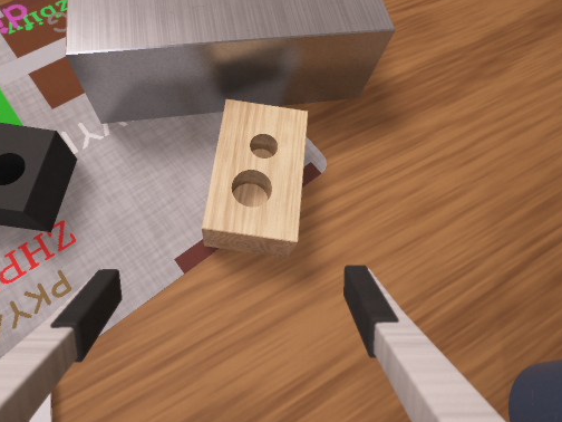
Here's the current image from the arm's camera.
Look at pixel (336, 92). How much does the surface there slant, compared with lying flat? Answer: 90 deg
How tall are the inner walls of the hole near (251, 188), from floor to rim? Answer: 2.0 centimetres
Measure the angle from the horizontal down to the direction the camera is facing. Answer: 69 deg
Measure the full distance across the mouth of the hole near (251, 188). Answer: 2.2 centimetres
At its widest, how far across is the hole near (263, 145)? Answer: 1.6 centimetres
